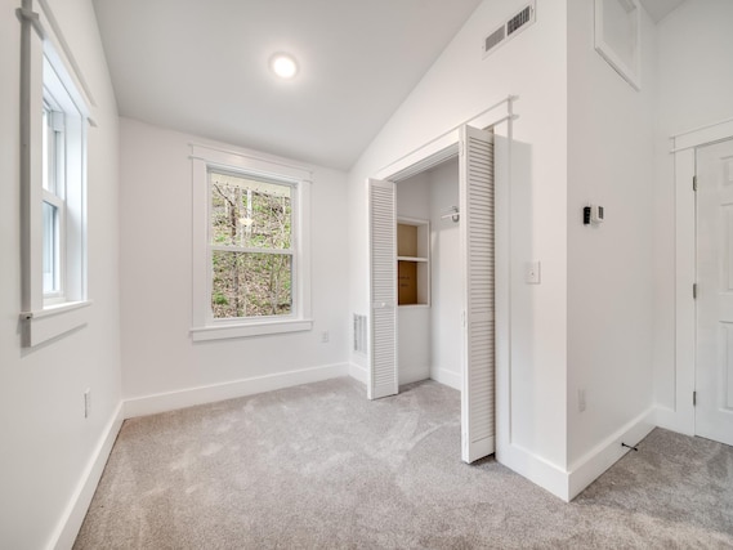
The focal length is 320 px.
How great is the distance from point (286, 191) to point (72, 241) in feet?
6.75

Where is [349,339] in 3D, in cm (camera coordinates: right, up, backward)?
(-19, -76, -379)

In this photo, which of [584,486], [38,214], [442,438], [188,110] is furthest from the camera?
[188,110]

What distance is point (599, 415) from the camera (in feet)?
6.06

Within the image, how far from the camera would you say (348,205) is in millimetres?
3807

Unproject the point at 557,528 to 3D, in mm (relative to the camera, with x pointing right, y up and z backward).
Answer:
(876, -1163, -1424)

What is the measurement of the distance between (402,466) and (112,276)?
245 cm

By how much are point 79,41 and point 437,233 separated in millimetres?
3083

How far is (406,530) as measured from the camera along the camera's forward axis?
4.75 ft

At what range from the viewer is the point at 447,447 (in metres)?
2.14

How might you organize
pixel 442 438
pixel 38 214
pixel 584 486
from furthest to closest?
pixel 442 438 > pixel 584 486 > pixel 38 214

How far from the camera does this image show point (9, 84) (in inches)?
42.6

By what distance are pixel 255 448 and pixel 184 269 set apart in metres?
1.67

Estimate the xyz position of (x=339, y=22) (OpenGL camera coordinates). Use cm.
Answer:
(-18, 174, -221)

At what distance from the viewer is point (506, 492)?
1.68 m

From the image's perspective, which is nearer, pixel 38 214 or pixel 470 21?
pixel 38 214

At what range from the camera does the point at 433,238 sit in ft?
12.0

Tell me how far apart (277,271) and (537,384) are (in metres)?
2.67

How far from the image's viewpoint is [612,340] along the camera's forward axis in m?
1.95

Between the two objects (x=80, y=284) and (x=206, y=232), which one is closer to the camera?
(x=80, y=284)

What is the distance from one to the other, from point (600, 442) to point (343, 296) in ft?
8.71

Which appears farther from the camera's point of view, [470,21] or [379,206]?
[379,206]

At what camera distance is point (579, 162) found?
5.62 feet
